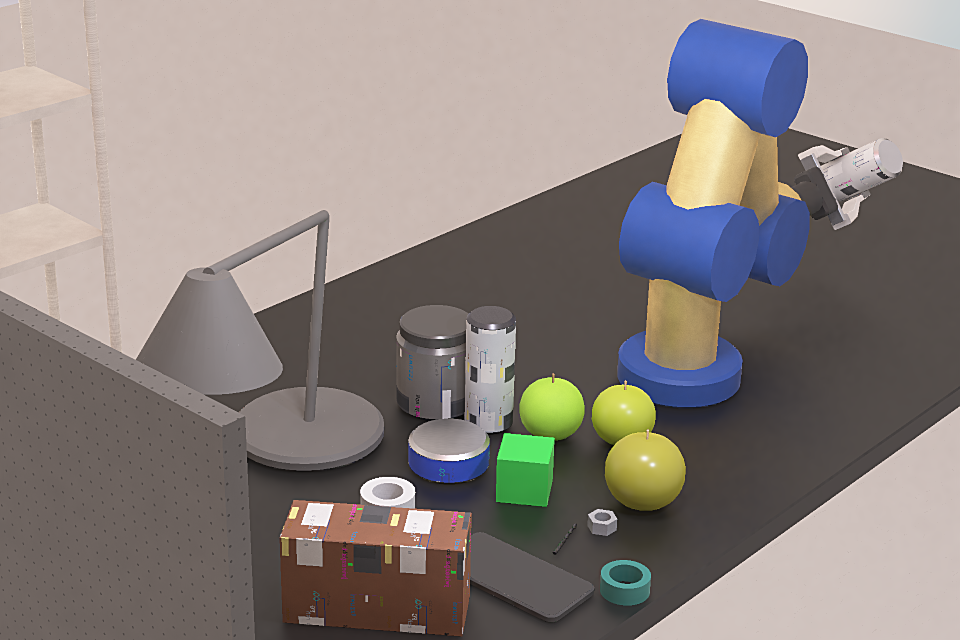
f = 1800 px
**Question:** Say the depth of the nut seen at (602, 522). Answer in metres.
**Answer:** 1.79

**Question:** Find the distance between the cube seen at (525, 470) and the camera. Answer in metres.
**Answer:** 1.82

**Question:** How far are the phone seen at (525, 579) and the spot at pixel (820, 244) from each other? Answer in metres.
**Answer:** 0.92

